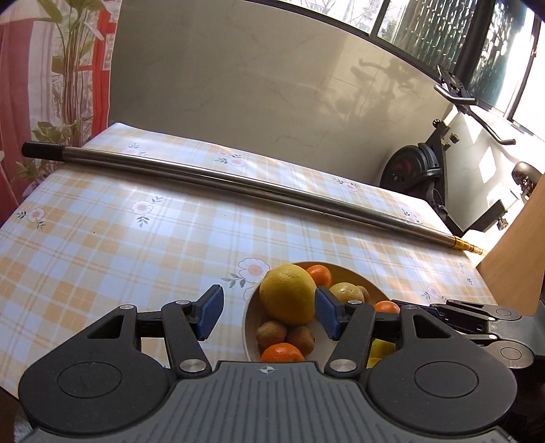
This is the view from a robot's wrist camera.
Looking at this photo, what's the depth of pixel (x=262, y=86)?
129.2 cm
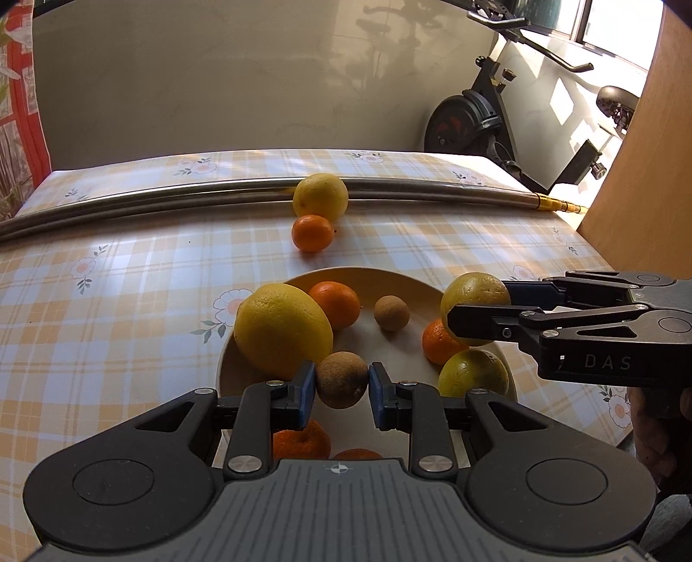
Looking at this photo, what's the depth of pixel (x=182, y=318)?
23.3 cm
